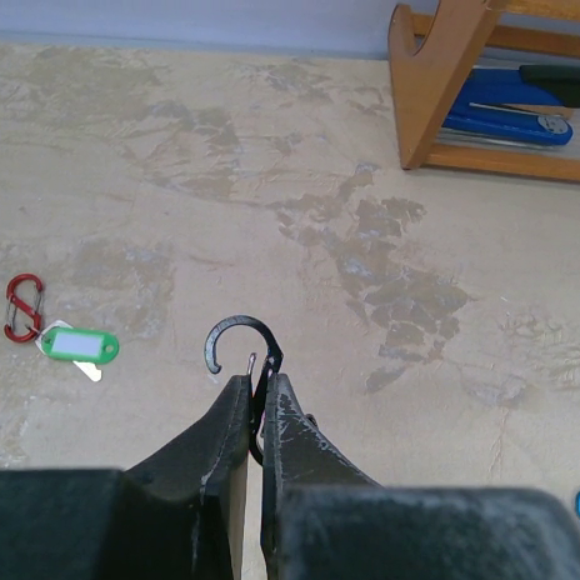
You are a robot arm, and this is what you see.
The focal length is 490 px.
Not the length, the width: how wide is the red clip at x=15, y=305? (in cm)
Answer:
2.2 cm
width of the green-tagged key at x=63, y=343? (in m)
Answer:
0.021 m
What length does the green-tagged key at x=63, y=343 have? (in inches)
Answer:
1.9 in
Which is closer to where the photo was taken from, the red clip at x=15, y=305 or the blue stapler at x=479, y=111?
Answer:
The red clip
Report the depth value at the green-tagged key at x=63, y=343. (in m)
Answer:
0.322 m
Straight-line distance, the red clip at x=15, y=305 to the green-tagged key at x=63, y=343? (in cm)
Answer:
4.5 cm
